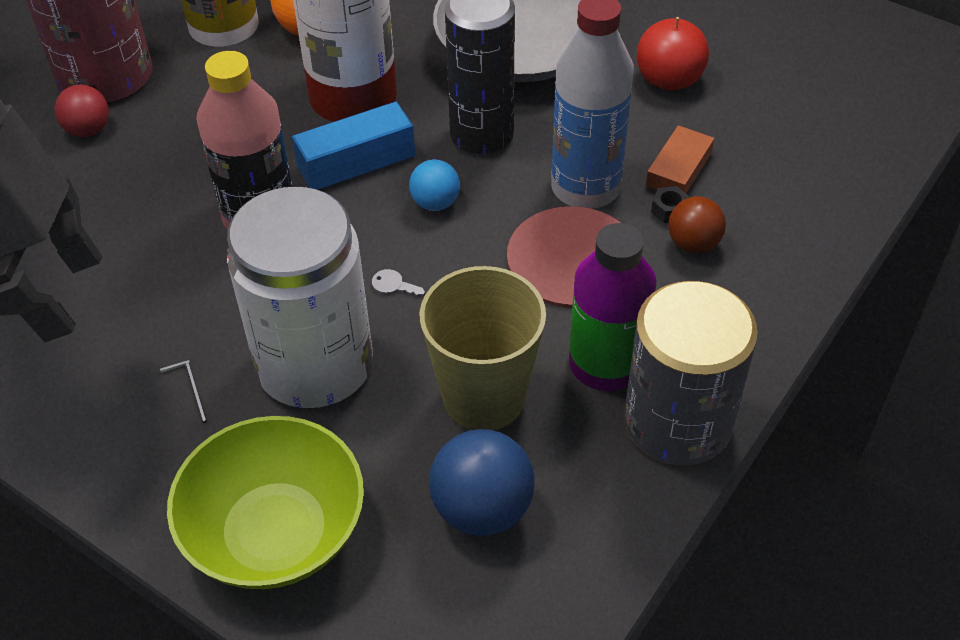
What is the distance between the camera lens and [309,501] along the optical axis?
806 mm

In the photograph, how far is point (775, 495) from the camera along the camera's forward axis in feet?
5.261

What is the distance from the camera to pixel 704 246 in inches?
36.27

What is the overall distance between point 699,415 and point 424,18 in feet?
1.724

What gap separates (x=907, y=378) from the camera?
1.719 metres

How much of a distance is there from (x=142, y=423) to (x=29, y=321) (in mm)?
152

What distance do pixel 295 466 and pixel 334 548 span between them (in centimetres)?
8.9

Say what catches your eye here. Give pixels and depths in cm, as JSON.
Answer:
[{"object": "block", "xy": [354, 146], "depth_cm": 97.6}]

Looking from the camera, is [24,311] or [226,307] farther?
[226,307]

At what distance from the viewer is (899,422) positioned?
167.3 centimetres

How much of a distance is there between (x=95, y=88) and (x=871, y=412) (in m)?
1.022

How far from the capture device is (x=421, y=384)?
87.0 centimetres

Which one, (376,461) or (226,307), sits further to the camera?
(226,307)

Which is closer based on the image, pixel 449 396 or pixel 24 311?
pixel 24 311

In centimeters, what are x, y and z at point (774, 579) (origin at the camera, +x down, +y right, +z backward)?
(32.1, 36.5, -152.8)

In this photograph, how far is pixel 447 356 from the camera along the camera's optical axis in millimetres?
769

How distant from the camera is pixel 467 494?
748 millimetres

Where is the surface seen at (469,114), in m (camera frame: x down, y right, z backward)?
(-0.163, -0.008, -0.979)
